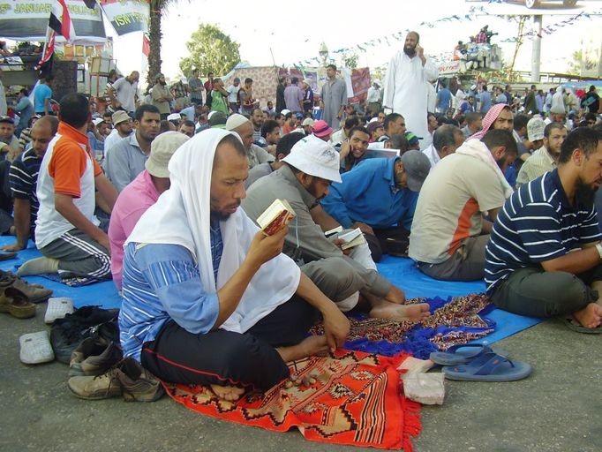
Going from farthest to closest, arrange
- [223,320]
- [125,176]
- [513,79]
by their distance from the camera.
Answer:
[513,79] > [125,176] > [223,320]

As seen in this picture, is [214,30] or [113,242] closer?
[113,242]

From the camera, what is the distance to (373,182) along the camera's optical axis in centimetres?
500

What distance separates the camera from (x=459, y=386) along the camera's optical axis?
2748mm

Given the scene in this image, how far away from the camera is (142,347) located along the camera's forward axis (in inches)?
102

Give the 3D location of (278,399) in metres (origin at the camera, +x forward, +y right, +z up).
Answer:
(2.55, -0.10, -0.75)

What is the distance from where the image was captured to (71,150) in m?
4.36

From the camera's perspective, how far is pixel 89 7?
1363 cm

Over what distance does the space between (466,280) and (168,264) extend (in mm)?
2799

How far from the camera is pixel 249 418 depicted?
2422mm

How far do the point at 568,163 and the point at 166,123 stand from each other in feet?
18.8

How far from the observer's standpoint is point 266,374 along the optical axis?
251 centimetres

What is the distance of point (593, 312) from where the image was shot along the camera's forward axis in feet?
11.0

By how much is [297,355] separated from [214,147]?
117 centimetres

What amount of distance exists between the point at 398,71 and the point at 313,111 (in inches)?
407

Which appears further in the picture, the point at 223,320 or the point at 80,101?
the point at 80,101

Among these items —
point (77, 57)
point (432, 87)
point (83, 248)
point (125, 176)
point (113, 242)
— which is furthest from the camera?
point (77, 57)

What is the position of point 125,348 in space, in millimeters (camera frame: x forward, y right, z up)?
(2682, -798, -557)

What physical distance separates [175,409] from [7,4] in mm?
17224

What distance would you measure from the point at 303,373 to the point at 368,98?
55.3ft

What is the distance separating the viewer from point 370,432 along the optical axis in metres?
2.31

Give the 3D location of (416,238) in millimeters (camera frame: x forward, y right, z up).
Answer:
(4613, 902, -100)

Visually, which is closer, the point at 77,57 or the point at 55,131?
the point at 55,131
